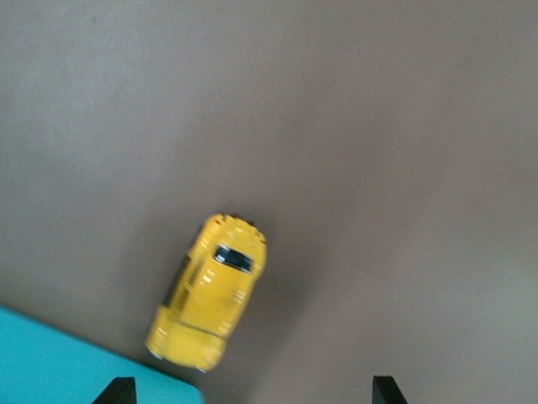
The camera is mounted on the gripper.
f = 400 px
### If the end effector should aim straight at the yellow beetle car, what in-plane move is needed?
left: 3.6 centimetres, up: 1.1 centimetres

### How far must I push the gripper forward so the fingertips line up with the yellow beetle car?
7.5 centimetres

